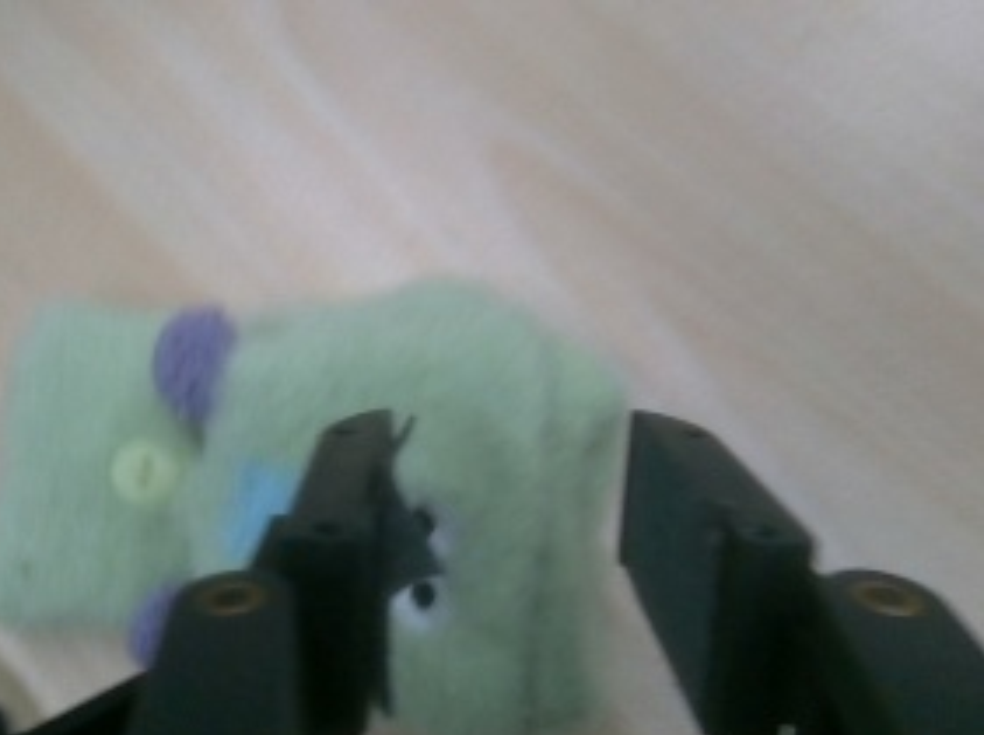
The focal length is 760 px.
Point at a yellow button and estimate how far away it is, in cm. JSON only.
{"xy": [145, 463], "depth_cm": 14.6}
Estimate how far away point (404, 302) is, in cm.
14.3
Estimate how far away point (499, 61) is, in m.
0.165
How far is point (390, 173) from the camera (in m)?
0.160
